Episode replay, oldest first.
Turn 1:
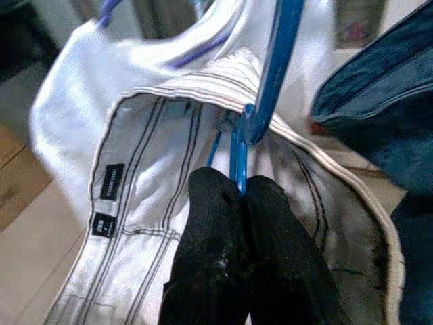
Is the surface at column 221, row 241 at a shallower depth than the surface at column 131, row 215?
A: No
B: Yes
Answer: B
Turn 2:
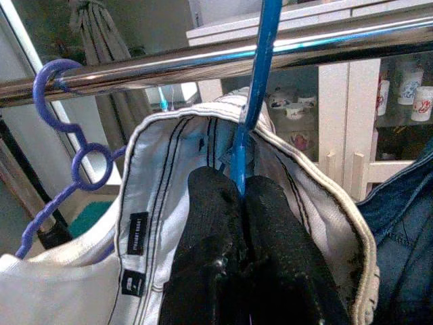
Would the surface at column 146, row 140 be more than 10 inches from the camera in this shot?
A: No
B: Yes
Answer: A
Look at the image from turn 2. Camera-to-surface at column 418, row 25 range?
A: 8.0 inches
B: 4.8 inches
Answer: B
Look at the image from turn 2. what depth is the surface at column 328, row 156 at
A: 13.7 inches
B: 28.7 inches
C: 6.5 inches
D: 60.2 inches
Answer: B
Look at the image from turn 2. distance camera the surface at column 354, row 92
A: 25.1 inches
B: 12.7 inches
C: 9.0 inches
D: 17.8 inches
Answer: A
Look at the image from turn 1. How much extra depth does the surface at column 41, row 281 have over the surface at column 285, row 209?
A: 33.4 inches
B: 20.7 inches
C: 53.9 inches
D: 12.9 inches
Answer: A
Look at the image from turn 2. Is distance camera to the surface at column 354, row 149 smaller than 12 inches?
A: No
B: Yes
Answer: A
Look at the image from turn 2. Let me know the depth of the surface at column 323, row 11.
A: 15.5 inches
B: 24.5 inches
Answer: B
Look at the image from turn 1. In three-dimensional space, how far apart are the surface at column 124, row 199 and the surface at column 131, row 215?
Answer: 0.5 inches.
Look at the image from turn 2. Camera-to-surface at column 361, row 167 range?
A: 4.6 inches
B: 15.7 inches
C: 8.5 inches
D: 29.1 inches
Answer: D
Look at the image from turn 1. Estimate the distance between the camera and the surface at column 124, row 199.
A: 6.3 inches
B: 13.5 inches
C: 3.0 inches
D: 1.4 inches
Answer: A
